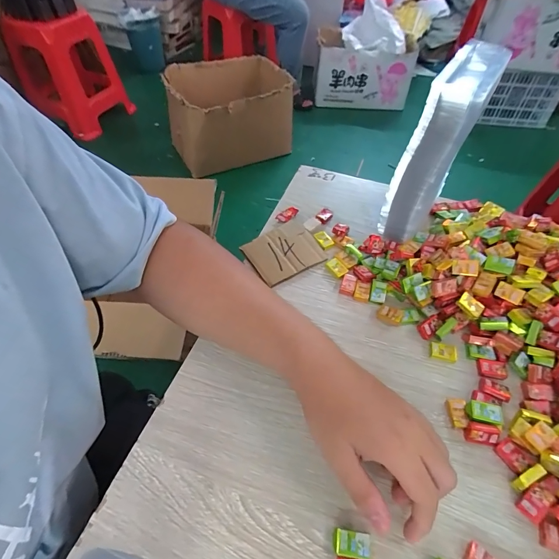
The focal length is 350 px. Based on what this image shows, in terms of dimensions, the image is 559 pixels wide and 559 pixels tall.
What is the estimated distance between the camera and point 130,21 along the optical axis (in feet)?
7.31

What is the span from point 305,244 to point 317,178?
16.3 centimetres

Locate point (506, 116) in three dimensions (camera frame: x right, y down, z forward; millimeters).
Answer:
(1293, -928, 1992)

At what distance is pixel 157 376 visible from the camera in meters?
0.62

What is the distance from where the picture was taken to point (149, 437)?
1.034 ft

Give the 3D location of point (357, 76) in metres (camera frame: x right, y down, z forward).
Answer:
(0.439, -1.135, 1.960)

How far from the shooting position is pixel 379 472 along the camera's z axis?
0.30 meters

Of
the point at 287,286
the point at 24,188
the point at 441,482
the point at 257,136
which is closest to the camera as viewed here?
the point at 24,188

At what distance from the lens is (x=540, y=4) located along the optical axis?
1509 millimetres

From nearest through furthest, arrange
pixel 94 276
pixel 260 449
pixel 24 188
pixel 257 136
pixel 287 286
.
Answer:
pixel 24 188 → pixel 260 449 → pixel 94 276 → pixel 287 286 → pixel 257 136

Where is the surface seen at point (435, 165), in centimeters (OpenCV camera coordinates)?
(16.9, -12.3, 37.8)

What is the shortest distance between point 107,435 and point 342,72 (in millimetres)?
2141

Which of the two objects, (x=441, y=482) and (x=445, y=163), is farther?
(x=445, y=163)

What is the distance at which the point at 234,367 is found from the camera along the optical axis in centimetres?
36.2

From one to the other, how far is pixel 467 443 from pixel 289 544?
7.11 inches

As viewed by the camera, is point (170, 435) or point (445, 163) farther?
point (445, 163)

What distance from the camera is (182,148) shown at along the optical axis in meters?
1.75

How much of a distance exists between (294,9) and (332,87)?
484 millimetres

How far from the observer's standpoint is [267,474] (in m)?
0.30

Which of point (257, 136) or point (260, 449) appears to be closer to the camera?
point (260, 449)

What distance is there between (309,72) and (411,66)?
78.7cm

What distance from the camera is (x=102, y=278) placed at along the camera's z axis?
1.155 ft

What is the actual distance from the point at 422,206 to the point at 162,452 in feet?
1.24
